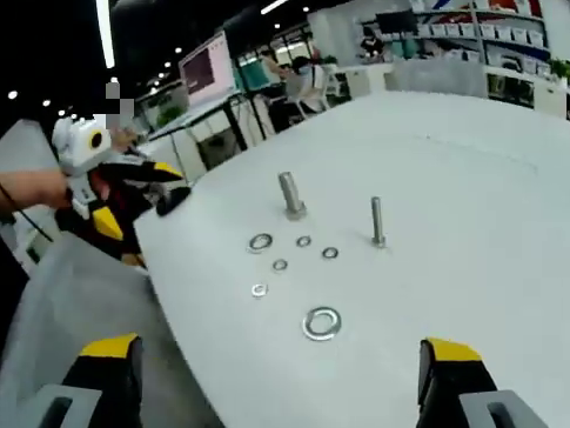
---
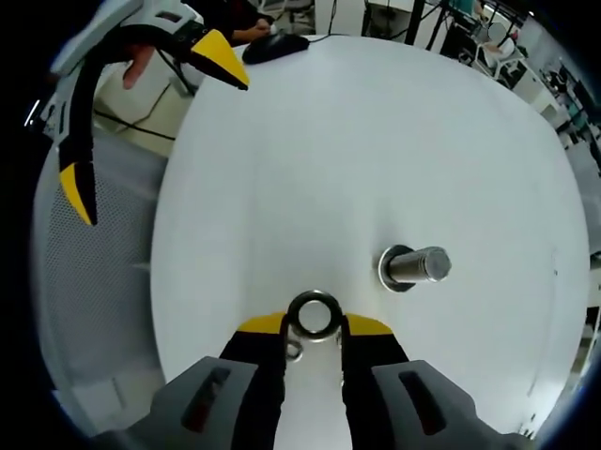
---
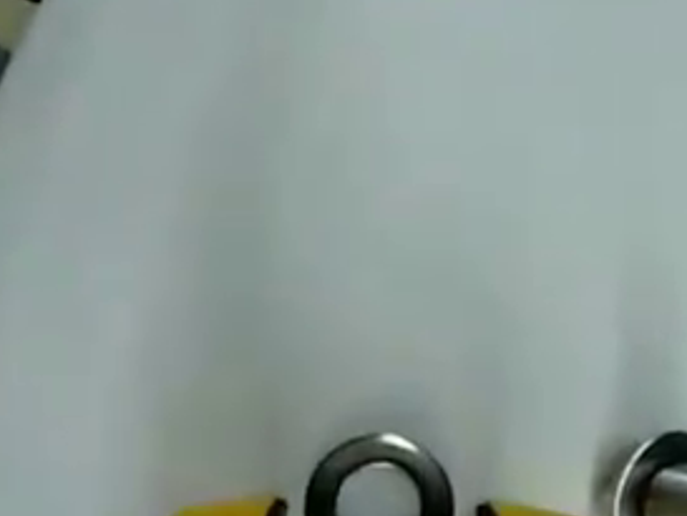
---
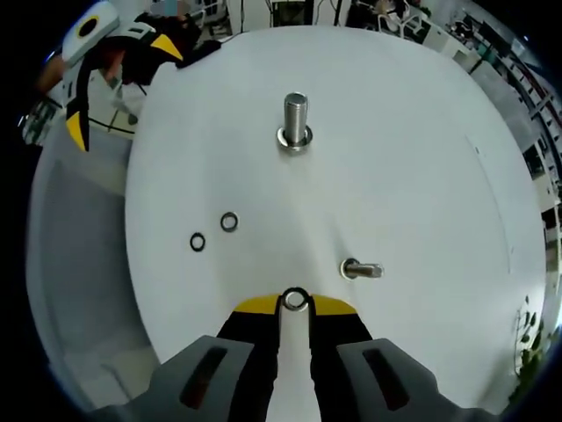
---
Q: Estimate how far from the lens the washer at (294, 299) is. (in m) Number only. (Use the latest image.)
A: 0.123
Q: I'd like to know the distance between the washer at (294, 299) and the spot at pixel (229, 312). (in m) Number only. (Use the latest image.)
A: 0.070
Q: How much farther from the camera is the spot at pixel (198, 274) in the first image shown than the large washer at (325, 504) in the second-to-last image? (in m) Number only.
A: 0.184
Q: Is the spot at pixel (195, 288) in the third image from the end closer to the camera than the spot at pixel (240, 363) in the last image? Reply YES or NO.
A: NO
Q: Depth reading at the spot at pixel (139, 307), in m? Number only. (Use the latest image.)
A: 0.145
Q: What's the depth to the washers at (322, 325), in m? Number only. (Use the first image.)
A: 0.208
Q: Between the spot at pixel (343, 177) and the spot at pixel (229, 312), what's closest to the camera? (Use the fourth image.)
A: spot at pixel (229, 312)
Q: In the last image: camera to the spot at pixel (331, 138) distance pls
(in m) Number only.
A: 0.192
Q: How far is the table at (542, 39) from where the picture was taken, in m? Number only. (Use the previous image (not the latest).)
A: 0.157
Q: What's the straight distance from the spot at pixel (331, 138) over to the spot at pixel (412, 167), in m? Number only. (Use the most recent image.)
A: 0.106
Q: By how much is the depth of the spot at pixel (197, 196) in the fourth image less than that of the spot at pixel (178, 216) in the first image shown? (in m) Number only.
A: 0.271
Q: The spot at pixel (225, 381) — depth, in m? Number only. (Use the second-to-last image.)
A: 0.128
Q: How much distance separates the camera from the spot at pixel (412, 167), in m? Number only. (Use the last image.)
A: 0.183
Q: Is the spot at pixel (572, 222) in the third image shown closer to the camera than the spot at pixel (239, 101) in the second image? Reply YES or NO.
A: YES
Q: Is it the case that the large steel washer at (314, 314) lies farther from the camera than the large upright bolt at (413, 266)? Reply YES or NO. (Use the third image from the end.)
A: YES
